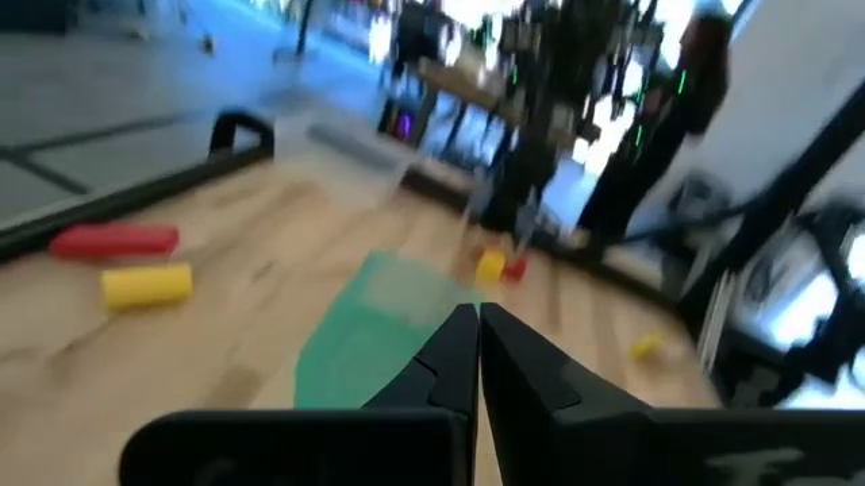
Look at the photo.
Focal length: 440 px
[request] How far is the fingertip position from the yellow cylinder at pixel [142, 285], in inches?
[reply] 13.6in
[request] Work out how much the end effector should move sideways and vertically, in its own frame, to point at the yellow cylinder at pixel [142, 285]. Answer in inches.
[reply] 9.8in to the left / 3.7in down
